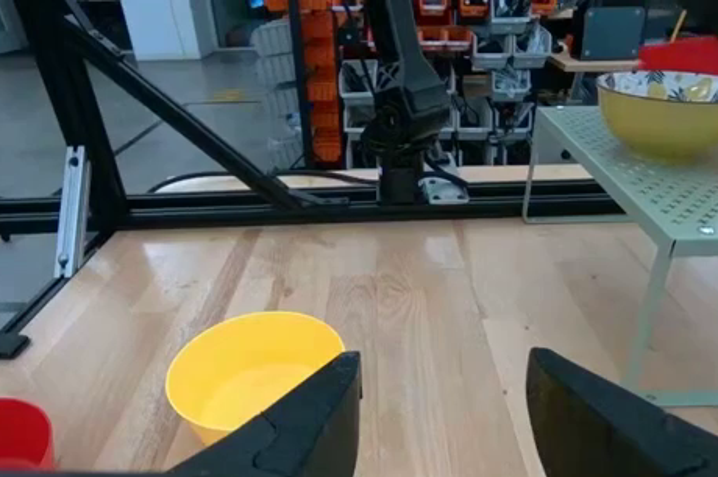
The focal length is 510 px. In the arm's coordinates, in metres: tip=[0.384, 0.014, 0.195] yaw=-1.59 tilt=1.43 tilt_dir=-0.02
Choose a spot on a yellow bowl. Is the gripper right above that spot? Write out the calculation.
Yellow bowl: at (252, 374)
Spot straight below the gripper: below the picture
Error right in the picture ≈ -0.126 m
Error up in the picture ≈ 0.223 m
Picture right, in the arm's axes = (cos(yaw), sin(yaw)) = (cos(-1.59), sin(-1.59)) = (-0.019, -1.000)
Picture up, in the arm's axes = (-sin(yaw), cos(yaw)) = (1.000, -0.019)
Move = error right * picture right + error up * picture up = -0.126 * (-0.019, -1.000) + 0.223 * (1.000, -0.019) = (0.225, 0.122) m
Goal = tip + move = (0.384, 0.014) + (0.225, 0.122) = (0.609, 0.136) m
Length of the move = sqrt(0.225^2 + 0.122^2) = 0.256 m
Lined up (within 0.02 m)? 0.256 >= 0.02, so no
